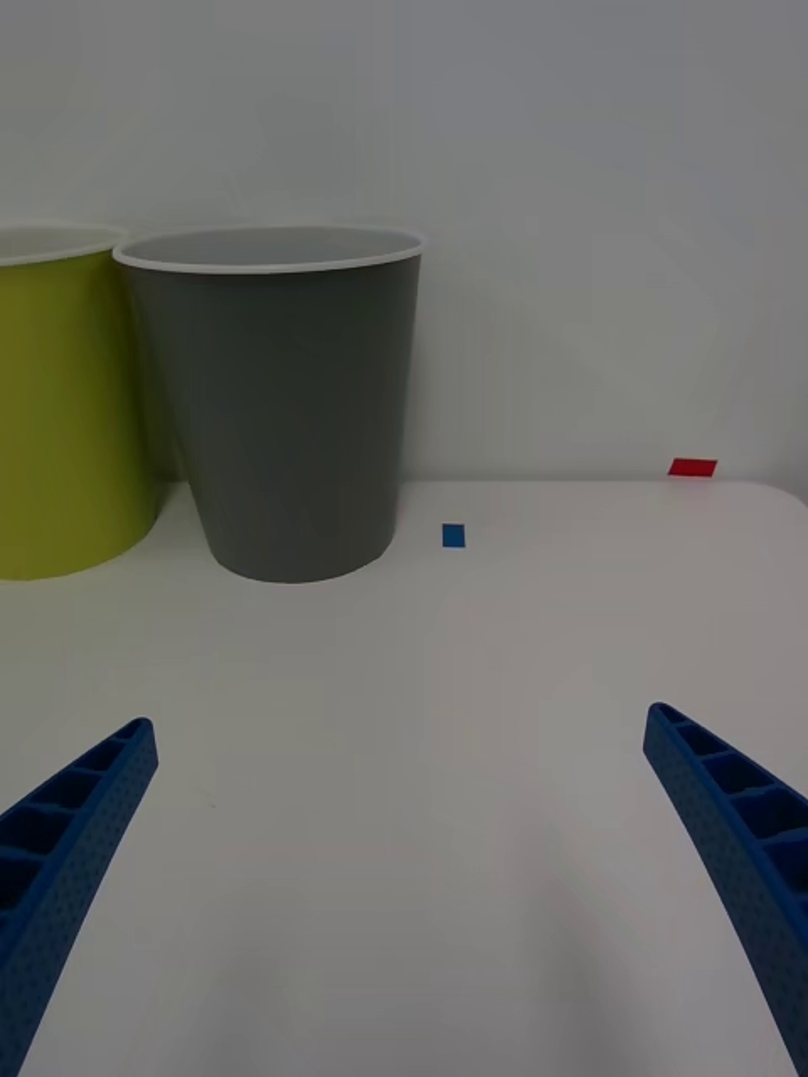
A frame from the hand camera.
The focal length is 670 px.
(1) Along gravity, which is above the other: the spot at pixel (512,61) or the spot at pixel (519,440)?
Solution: spot at pixel (512,61)
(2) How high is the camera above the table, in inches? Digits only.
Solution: 11.5
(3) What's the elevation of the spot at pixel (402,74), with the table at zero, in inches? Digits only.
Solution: 12.8
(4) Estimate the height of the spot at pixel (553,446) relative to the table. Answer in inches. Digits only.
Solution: 1.2
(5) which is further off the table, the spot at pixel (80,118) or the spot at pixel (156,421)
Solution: spot at pixel (80,118)
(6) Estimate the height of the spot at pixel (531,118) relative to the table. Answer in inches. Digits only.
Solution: 11.8
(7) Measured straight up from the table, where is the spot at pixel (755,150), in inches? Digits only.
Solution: 11.0
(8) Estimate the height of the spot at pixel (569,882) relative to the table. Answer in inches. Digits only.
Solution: 0.0
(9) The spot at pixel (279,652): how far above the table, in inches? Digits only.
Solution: 0.0
